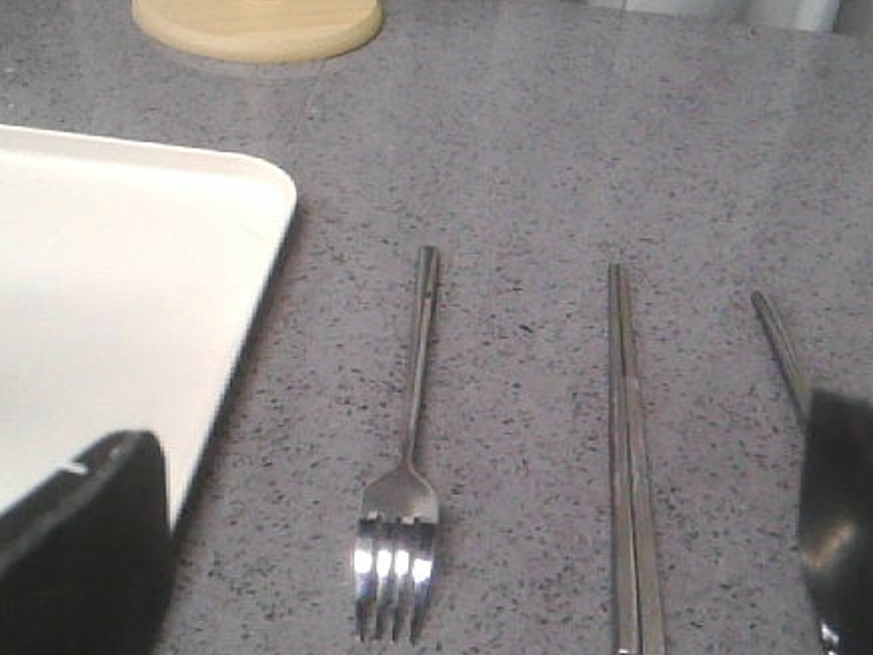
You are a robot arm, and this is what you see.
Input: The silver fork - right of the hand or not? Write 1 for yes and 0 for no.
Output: 0
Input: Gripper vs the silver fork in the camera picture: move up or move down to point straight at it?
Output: Down, in the camera frame.
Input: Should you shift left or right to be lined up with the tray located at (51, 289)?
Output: Confirmed: left.
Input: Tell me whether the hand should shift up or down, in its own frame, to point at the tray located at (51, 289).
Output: Go down.
